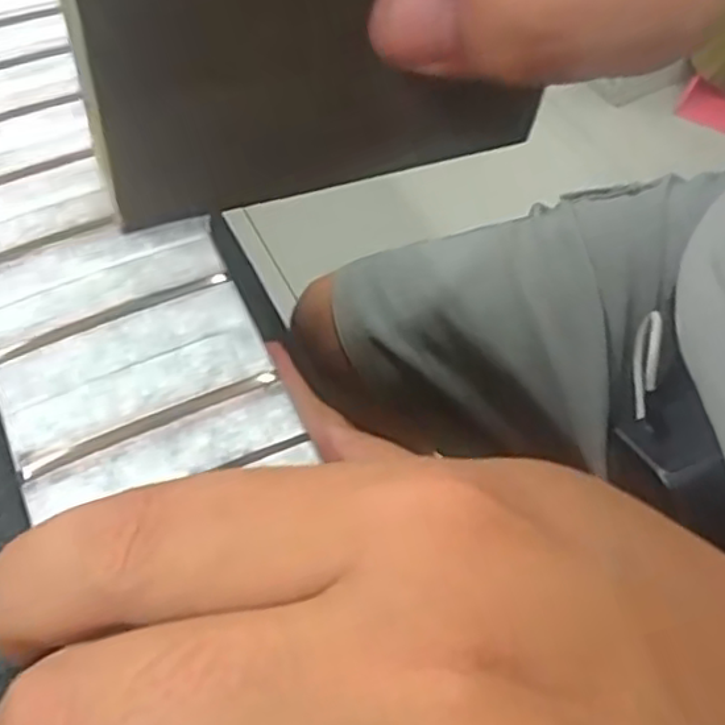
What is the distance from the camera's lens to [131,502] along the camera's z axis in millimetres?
104

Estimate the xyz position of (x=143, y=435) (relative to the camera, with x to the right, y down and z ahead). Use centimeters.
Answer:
(-3.8, 1.3, 13.4)

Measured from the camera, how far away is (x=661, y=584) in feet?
0.340

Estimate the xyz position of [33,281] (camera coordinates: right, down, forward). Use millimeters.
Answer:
(-67, -16, 156)

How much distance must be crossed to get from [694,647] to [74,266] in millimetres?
131

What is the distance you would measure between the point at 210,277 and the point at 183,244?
0.011 meters

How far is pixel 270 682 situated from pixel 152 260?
9.8 centimetres

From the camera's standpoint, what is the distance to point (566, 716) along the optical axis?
85mm

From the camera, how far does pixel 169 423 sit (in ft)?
0.444

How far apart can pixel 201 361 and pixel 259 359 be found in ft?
0.035

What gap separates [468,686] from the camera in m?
0.083

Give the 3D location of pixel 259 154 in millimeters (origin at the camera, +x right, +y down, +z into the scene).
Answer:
(-22, -43, 160)

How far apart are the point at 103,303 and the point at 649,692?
4.57 inches

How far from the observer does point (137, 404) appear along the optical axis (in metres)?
0.138

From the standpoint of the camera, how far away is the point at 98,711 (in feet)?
0.281

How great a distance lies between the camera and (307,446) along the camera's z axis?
0.133 m

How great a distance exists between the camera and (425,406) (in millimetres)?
480
